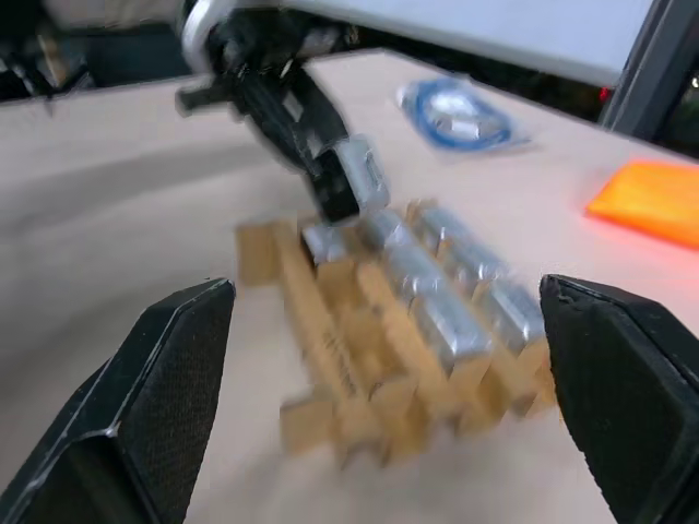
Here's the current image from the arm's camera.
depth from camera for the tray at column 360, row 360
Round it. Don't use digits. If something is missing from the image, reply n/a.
Nine inches
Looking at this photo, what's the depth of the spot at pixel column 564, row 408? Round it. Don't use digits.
Three inches
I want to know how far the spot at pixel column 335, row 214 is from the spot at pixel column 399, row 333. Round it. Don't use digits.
Three inches
